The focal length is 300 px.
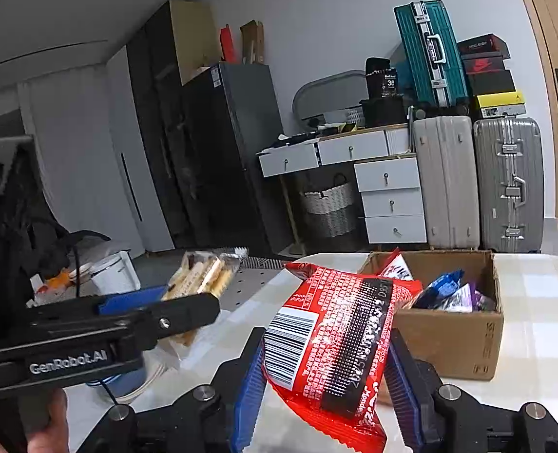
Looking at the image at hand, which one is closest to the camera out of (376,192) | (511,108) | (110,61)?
(511,108)

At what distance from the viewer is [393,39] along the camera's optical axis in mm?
2054

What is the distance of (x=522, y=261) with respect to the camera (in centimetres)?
51.1

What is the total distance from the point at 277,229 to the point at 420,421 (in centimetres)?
258.0

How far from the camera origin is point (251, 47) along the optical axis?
2.581 meters

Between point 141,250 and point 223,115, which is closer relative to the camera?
point 223,115

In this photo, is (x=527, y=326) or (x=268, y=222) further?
(x=268, y=222)

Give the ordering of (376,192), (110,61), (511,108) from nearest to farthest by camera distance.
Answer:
(511,108) → (376,192) → (110,61)

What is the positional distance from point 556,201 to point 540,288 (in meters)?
2.073

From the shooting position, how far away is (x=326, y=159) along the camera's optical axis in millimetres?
2123

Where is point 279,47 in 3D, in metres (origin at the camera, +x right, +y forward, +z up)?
(-0.058, 2.581, 1.779)

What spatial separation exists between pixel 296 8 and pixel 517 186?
247.9cm

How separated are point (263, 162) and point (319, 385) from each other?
233.7cm

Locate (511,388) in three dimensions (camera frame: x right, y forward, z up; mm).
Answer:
(291, 251, -201)

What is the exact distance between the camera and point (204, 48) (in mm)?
2664

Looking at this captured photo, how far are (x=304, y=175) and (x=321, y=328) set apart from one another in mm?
2364

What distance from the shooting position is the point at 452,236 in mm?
1813

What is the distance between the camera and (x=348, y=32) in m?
2.222

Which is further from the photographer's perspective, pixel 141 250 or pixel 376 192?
pixel 141 250

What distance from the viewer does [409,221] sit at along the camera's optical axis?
196.1cm

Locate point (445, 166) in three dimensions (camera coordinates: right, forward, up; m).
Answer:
(1.053, 1.695, 0.417)

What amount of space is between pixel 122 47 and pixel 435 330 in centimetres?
413.4

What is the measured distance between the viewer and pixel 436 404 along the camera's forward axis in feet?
0.206
